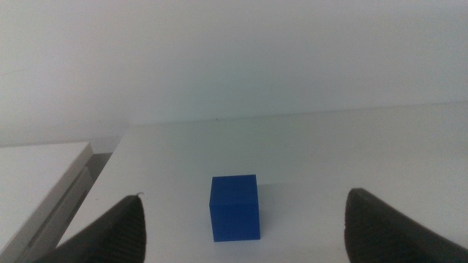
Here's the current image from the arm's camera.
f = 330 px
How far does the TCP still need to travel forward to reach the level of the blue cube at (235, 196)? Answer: 19.8 centimetres along the approach axis.
